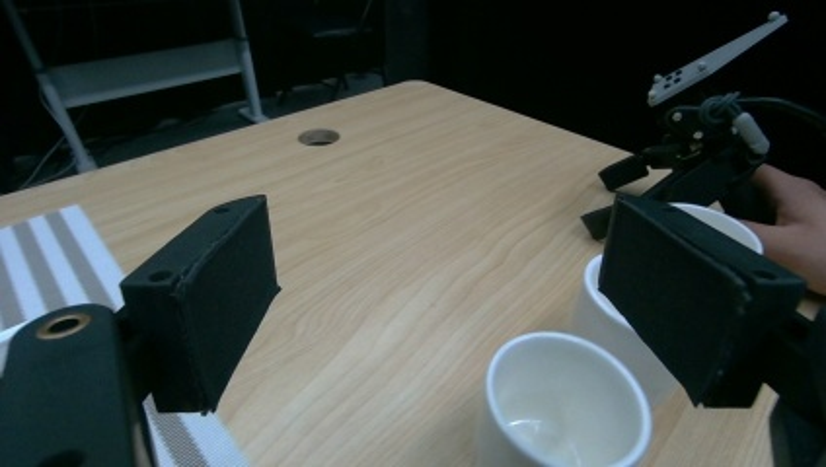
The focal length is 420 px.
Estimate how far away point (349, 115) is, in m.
0.564
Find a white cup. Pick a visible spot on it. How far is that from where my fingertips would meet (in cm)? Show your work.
Where the fingertips would meet: pixel (431, 215), depth ≈ 10.8 cm
White cup: pixel (565, 413), depth ≈ 20.1 cm
Ahead = object depth − fingertip depth = 20.1 − 10.8 = 9.3 cm
Right of the fingertips ≈ 6.8 cm
Down from the fingertips ≈ 9.1 cm
Straight-line distance = √(ahead² + right² + down²) = √(9.3² + 6.8² + 9.1²) = 14.7 cm
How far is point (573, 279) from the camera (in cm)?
32.3
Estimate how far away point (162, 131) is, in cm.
208.3
